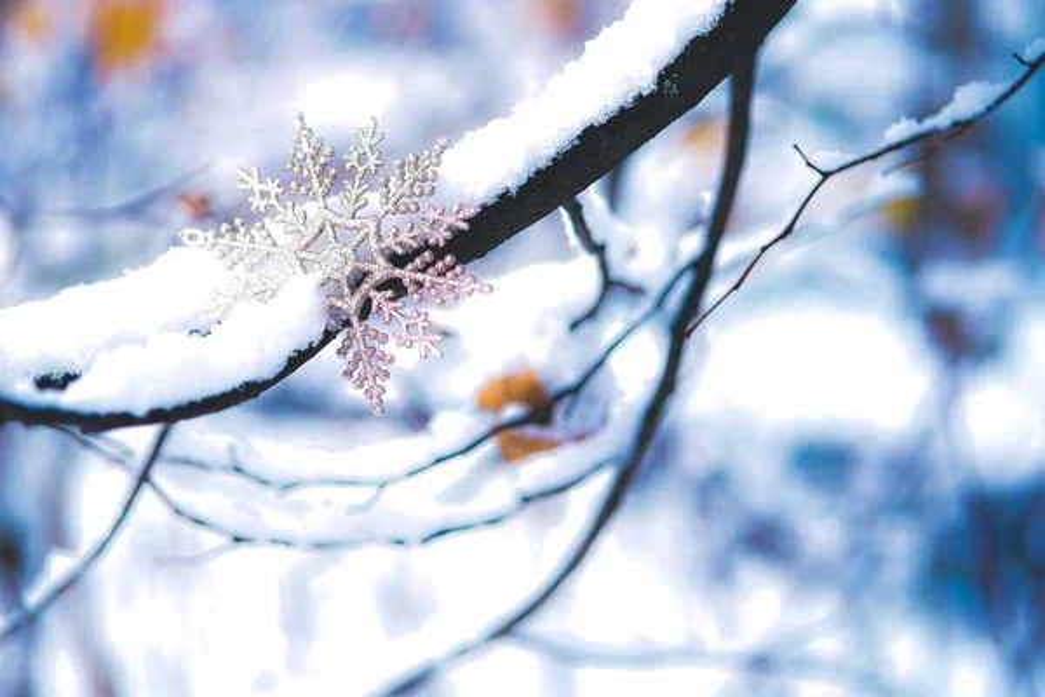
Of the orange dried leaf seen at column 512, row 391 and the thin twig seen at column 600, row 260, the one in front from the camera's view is the thin twig.
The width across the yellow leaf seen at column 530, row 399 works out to 1.4 in.
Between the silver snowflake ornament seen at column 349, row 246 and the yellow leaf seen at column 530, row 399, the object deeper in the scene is the yellow leaf.
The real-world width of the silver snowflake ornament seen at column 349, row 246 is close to 3.3 in.
